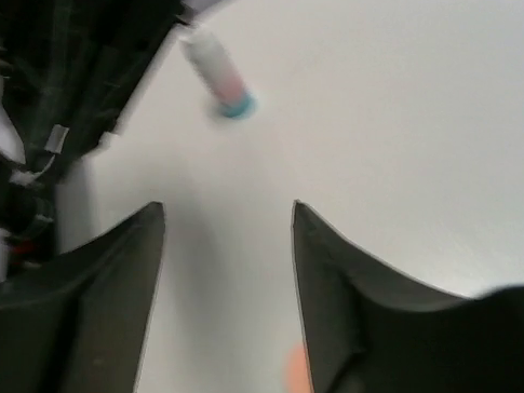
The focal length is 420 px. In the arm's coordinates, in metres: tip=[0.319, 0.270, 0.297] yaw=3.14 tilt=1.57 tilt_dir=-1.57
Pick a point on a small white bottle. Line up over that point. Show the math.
Small white bottle: at (203, 50)
Spot straight below the gripper: (361, 379)
Gap right in the image ≈ -0.108 m
Gap up in the image ≈ 0.341 m
Image right, in the arm's axes = (cos(yaw), sin(yaw)) = (cos(3.14), sin(3.14)) = (-1.000, 0.002)
Image up, in the arm's axes = (-sin(yaw), cos(yaw)) = (-0.002, -1.000)
Move = gap right · image right + gap up · image up = -0.108 · (-1.000, 0.002) + 0.341 · (-0.002, -1.000) = (0.107, -0.341) m
New position = tip + move = (0.319, 0.270) + (0.107, -0.341) = (0.426, -0.071) m
Length of the move = √(0.107² + (-0.341)²) = 0.357 m
Already lined up (within 0.02 m)? 0.357 ≥ 0.02, so no
